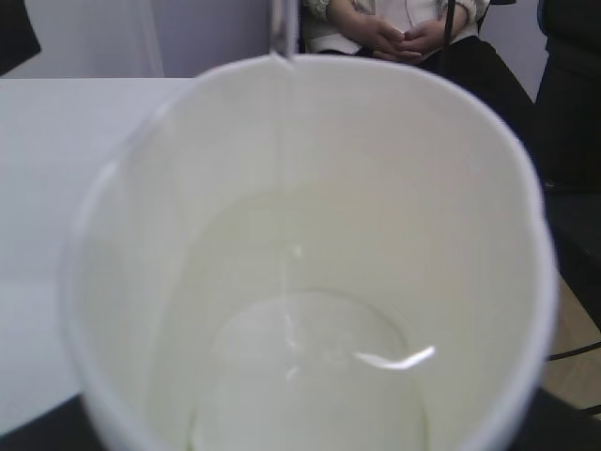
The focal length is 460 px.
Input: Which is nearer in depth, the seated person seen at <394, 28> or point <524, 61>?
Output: The seated person seen at <394, 28>.
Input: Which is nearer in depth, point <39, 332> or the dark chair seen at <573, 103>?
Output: Point <39, 332>.
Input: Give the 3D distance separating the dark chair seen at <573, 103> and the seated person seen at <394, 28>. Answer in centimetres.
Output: 78.7 centimetres.
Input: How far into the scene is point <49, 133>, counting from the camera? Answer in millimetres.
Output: 520 millimetres.
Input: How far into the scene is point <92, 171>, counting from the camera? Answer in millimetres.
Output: 458 millimetres.
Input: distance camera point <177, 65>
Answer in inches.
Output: 57.0 inches.
